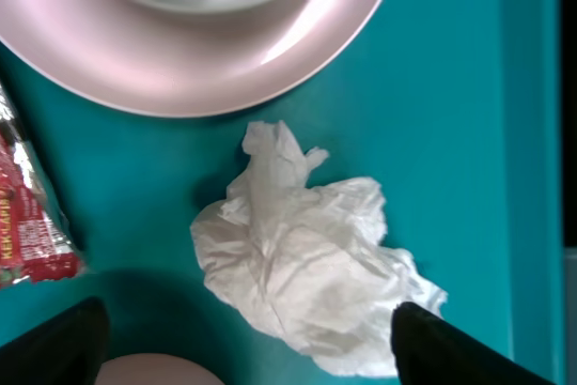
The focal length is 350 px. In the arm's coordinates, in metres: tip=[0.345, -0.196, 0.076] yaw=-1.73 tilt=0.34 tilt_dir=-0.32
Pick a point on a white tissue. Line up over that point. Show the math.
White tissue: pixel (297, 265)
Where the gripper would land: (243, 267)
Offset right in the image ≈ 0.021 m
Offset up in the image ≈ 0.001 m
Image right, in the arm's axes = (cos(yaw), sin(yaw)) = (cos(-1.73), sin(-1.73)) = (-0.159, -0.987)
Image up, in the arm's axes = (-sin(yaw), cos(yaw)) = (0.987, -0.159)
Move = offset right × image right + offset up × image up = 0.021 × (-0.159, -0.987) + 0.001 × (0.987, -0.159) = (-0.002, -0.021) m
Goal = tip + move = (0.345, -0.196) + (-0.002, -0.021) = (0.343, -0.217) m
Length of the move = √((-0.002)² + (-0.021)²) = 0.021 m
Lined up before moving (within 0.02 m)? 0.021 ≥ 0.02, so no
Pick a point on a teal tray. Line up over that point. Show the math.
Teal tray: pixel (427, 110)
Where the gripper would land: (243, 267)
Offset right in the image ≈ 0.090 m
Offset up in the image ≈ 0.066 m
Image right, in the arm's axes = (cos(yaw), sin(yaw)) = (cos(-1.73), sin(-1.73)) = (-0.159, -0.987)
Image up, in the arm's axes = (-sin(yaw), cos(yaw)) = (0.987, -0.159)
Move = offset right × image right + offset up × image up = 0.090 × (-0.159, -0.987) + 0.066 × (0.987, -0.159) = (0.051, -0.099) m
Goal = tip + move = (0.345, -0.196) + (0.051, -0.099) = (0.396, -0.295) m
Length of the move = √(0.051² + (-0.099)²) = 0.111 m
Lined up before moving (within 0.02 m)? 0.111 ≥ 0.02, so no
